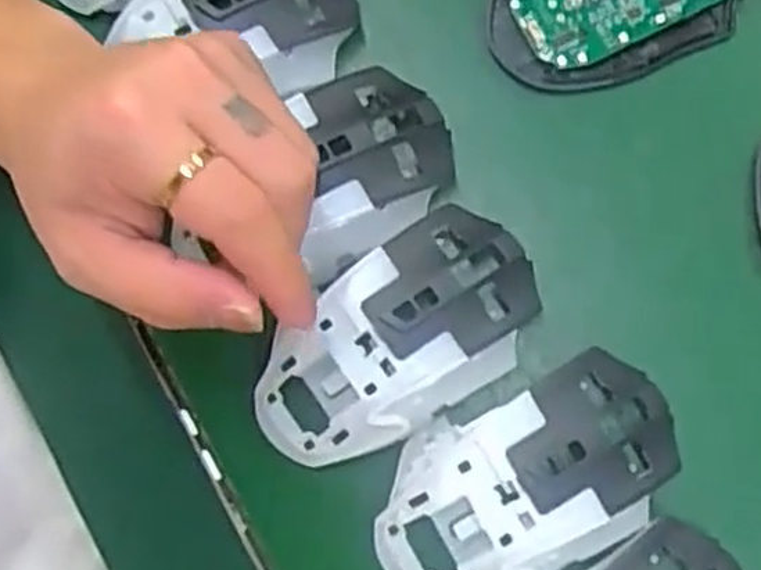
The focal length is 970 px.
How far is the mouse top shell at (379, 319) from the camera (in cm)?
36.8
